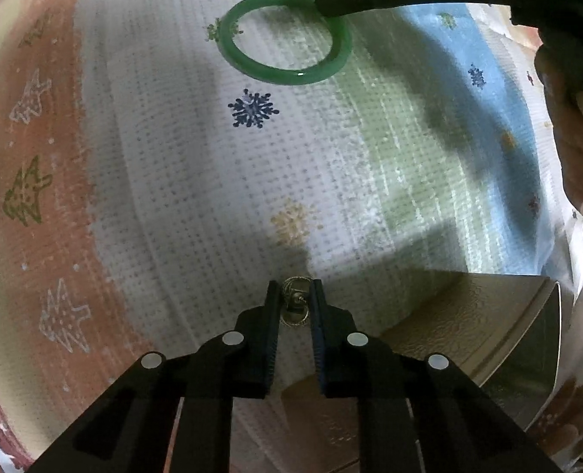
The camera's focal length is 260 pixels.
> Which is closest to the camera between the shiny open lid near column 483, row 328 and the spot at column 498, row 140?
The shiny open lid near column 483, row 328.
> Is the spot at column 409, row 189 at less than 6.6 cm from the camera? (Y/N)
N.
> I'd like to know the distance between the striped cloth near column 161, row 157 and the shiny open lid near column 483, row 328. Give it in cm.
About 16.0 cm.
> what depth is the spot at column 162, row 97 at
Give it in cm.
About 10.1 cm.
> What distance is the striped cloth near column 161, row 157 from the camera at? Give it in cm.
About 10.2 cm.
> How far off is the spot at column 244, row 115 from whoever took this picture? Give it in cm.
About 10.9 cm.
